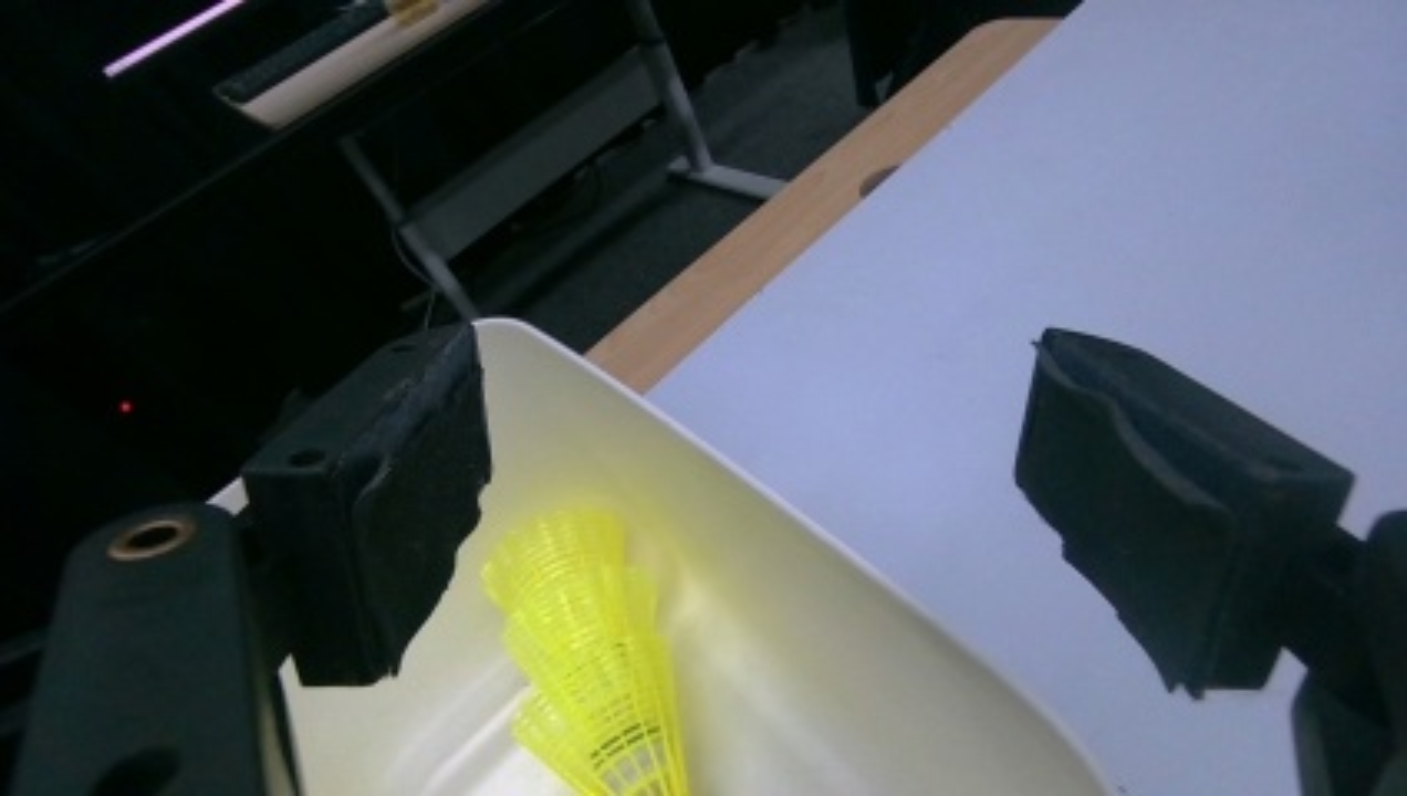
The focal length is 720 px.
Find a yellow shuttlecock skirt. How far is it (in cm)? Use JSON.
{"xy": [598, 718], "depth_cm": 25.8}
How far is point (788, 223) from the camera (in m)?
0.537
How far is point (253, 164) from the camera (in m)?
0.888
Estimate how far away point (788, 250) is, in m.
0.511
